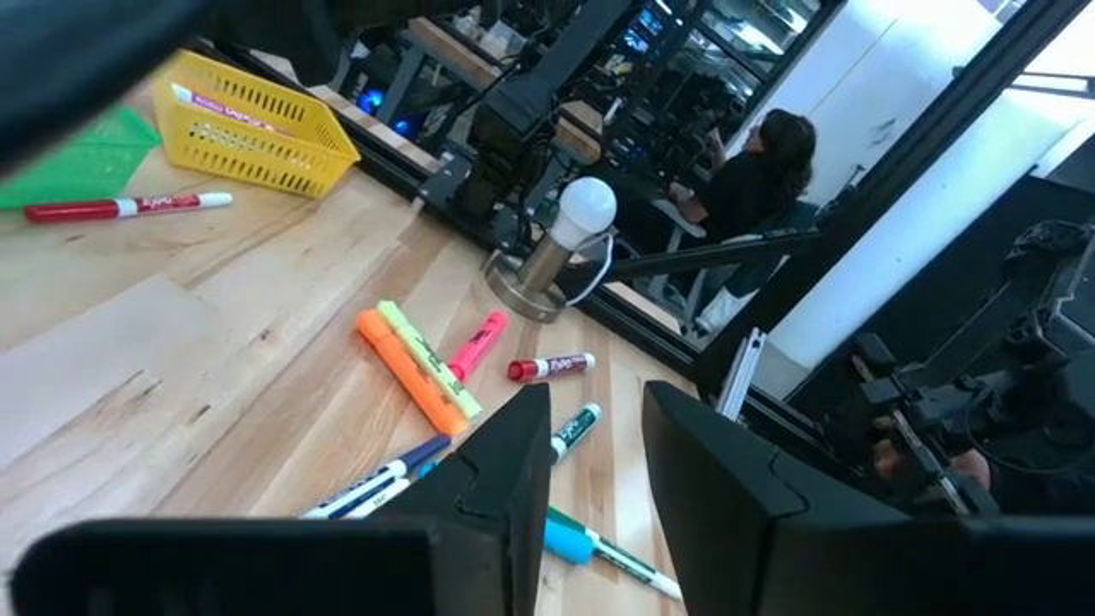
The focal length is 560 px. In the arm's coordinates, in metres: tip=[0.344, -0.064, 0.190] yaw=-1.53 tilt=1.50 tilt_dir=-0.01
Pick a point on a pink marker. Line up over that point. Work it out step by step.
Pink marker: pixel (469, 356)
Going straight down, the gripper lands: below the picture
Error right in the picture ≈ 0.017 m
Error up in the picture ≈ 0.306 m
Picture right, in the arm's axes = (cos(yaw), sin(yaw)) = (cos(-1.53), sin(-1.53)) = (0.041, -0.999)
Picture up, in the arm's axes = (-sin(yaw), cos(yaw)) = (0.999, 0.041)
Move = error right · picture right + error up · picture up = 0.017 · (0.041, -0.999) + 0.306 · (0.999, 0.041) = (0.306, -0.004) m
New position = tip + move = (0.344, -0.064) + (0.306, -0.004) = (0.650, -0.068) m
Distance to move = √(0.306² + (-0.004)²) = 0.306 m
Already lined up (within 0.02 m)? 0.306 ≥ 0.02, so no
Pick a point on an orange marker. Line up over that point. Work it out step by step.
Orange marker: pixel (447, 418)
Going straight down, the gripper lands: below the picture
Error right in the picture ≈ 0.014 m
Error up in the picture ≈ 0.220 m
Picture right, in the arm's axes = (cos(yaw), sin(yaw)) = (cos(-1.53), sin(-1.53)) = (0.041, -0.999)
Picture up, in the arm's axes = (-sin(yaw), cos(yaw)) = (0.999, 0.041)
Move = error right · picture right + error up · picture up = 0.014 · (0.041, -0.999) + 0.220 · (0.999, 0.041) = (0.220, -0.005) m
New position = tip + move = (0.344, -0.064) + (0.220, -0.005) = (0.564, -0.069) m
Distance to move = √(0.220² + (-0.005)²) = 0.220 m
Already lined up (within 0.02 m)? 0.220 ≥ 0.02, so no
